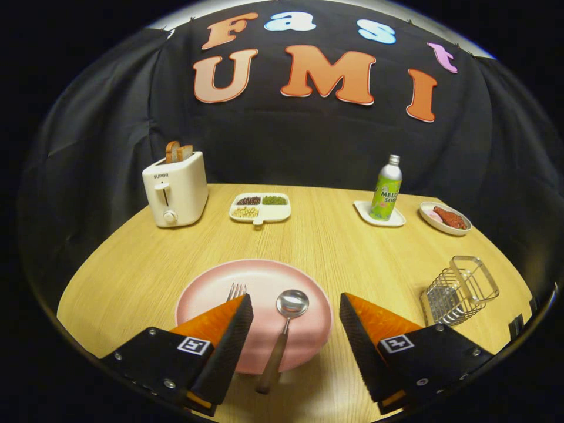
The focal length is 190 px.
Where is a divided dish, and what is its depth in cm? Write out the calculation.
Pixel: (259, 208)
Opposite edges: (229, 210), (290, 207)
Size in pixels = sqrt((290 - 229)^2 + (210 - 207)^2) = 61 px
True size: about 16.1 cm
Distance = focal length * true size / size in pixels = 190 * 16.1 / 61 = 50.1 cm
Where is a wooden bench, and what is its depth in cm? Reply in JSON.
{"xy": [326, 234], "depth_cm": 42.5}
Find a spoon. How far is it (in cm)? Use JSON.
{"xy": [284, 329], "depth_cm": 20.6}
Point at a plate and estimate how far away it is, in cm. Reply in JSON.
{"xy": [269, 275], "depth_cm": 29.4}
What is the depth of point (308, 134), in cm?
68.4
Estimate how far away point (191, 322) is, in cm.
8.9
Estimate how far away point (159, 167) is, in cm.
34.4
